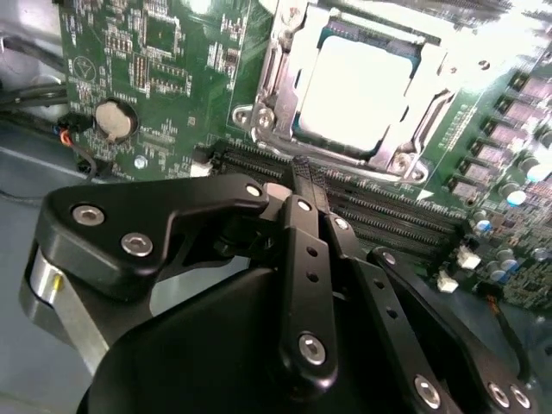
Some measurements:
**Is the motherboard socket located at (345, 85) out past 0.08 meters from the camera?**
Yes.

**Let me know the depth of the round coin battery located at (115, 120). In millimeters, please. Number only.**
180

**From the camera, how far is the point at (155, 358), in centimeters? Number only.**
5.6

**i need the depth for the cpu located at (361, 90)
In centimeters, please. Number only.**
14.7

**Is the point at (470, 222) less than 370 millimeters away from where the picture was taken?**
Yes.

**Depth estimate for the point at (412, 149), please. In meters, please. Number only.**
0.163

